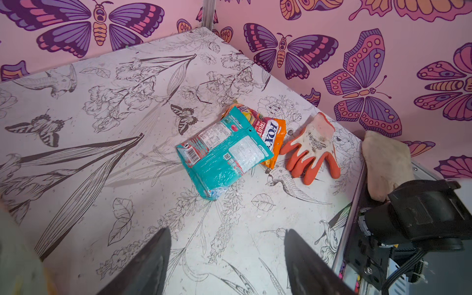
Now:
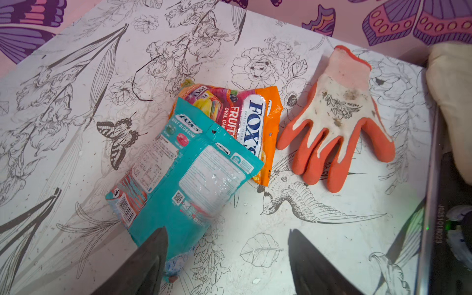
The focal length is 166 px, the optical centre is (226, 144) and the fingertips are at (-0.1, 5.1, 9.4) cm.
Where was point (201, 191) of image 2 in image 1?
[241, 156]
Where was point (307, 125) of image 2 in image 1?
[297, 146]
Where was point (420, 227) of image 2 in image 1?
[347, 215]
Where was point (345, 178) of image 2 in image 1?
[313, 179]
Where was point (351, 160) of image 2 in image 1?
[317, 172]
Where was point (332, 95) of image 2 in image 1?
[313, 136]
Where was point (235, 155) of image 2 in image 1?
[260, 146]
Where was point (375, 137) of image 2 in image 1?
[331, 163]
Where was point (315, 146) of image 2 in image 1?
[301, 157]
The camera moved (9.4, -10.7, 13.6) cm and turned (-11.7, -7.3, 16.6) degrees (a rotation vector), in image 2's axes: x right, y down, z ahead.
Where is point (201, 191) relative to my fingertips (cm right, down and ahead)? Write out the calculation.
Match in image 1: (241, 156)
Lens distortion: small
With the camera's turn undone = (241, 156) rotated by (11.7, 7.3, -16.6) degrees = (261, 114)
Shift in y = 114 - 191 = -77 px
Pixels from centre = 114 - 144 = -30 px
Depth = (focal length · move down - pixels from centre · move ahead) / shift = (166 · (-10.7) - (-30) · 13.6) / (-77) = (-1776.2 - (-408)) / (-77) = -1368.2 / (-77) = 17.8 cm
Right of the camera ≈ -2.7 cm
Down from the camera ≈ 4.7 cm
From the fingertips = (right, down, depth) - fingertips = (-2.7, 4.7, 17.8) - (-0.1, 5.1, 9.4) = (-2.6, -0.4, 8.4) cm
Would closing now pinch that exact spot? no
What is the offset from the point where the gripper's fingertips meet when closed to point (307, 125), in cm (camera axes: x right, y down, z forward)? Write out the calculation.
Match in image 1: (297, 146)
Lens distortion: small
With the camera's turn undone = (297, 146) rotated by (11.7, 7.3, -16.6) degrees = (318, 85)
Shift in y = 85 - 125 = -40 px
Pixels from centre = 85 - 144 = -59 px
Depth = (focal length · move down - pixels from centre · move ahead) / shift = (166 · (-10.7) - (-59) · 13.6) / (-40) = (-1776.2 - (-802.4)) / (-40) = -973.8 / (-40) = 24.3 cm
Right of the camera ≈ 11.9 cm
Down from the camera ≈ -2.6 cm
From the fingertips = (right, down, depth) - fingertips = (11.9, -2.6, 24.3) - (-0.1, 5.1, 9.4) = (12.0, -7.7, 14.9) cm
Would closing now pinch that exact spot? no
